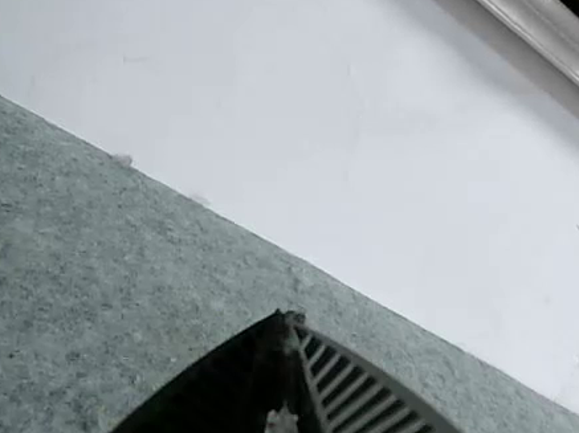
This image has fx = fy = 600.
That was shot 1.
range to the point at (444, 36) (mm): 415
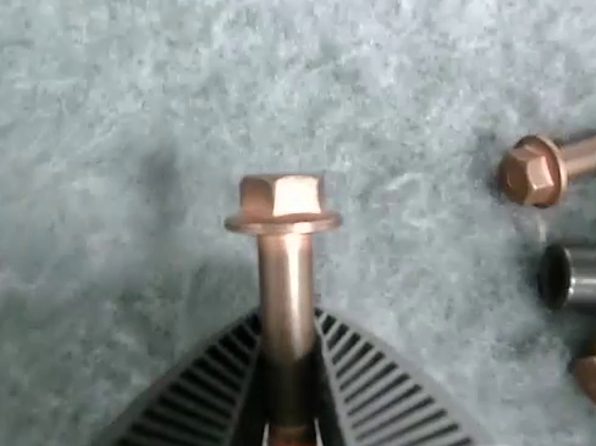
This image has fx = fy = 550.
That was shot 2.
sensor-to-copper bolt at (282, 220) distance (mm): 105
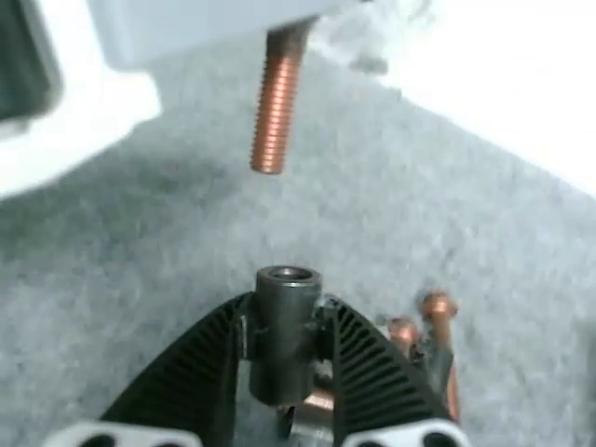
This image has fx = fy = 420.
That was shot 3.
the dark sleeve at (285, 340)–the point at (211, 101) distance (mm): 286
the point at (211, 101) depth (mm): 353
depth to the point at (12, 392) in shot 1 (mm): 241
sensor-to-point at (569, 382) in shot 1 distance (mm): 569
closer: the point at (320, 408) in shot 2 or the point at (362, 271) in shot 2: point at (320, 408) in shot 2
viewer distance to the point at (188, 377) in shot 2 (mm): 104
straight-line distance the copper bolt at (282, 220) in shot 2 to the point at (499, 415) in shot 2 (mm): 84
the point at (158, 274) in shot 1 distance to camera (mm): 361
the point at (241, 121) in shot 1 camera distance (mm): 438
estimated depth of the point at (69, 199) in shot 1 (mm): 369
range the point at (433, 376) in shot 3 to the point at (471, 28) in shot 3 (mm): 336
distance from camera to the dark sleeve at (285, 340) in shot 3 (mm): 112
